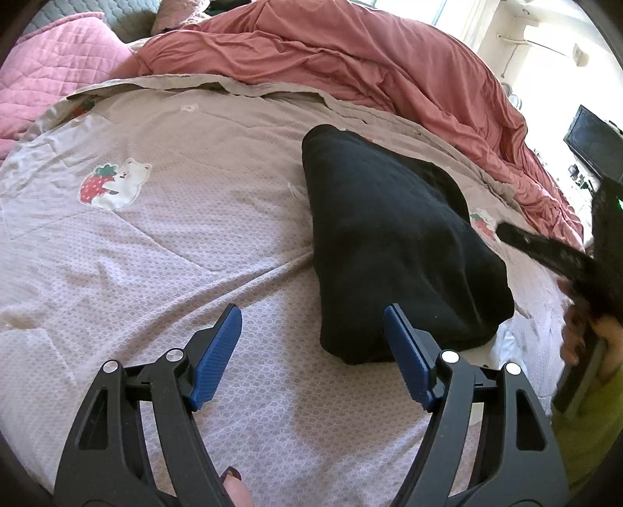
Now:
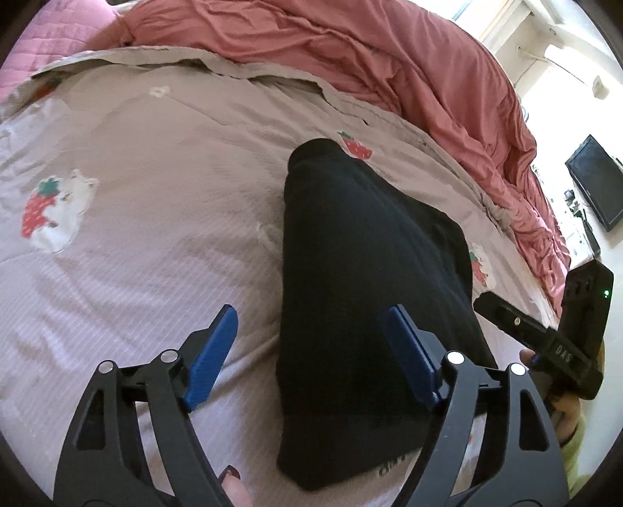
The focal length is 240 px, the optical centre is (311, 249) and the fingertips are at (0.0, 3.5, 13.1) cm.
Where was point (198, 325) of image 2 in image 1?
[248, 244]
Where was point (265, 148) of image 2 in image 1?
[285, 141]
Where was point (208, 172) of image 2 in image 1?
[244, 156]
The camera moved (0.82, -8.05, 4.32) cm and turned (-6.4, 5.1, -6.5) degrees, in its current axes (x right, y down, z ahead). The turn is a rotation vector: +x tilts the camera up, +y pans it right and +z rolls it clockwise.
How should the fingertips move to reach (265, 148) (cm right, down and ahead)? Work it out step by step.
In image 1: (285, 141)
Lens distortion: too large to triangulate
Depth by eye ≈ 26.1 cm
Right of the camera ≈ -5.4 cm
Down from the camera ≈ -11.8 cm
Offset = (right, down, depth) - fingertips = (-5.4, -11.8, 26.1) - (0.0, 3.5, 13.1) = (-5.4, -15.3, 13.0) cm
Between the fingers? no
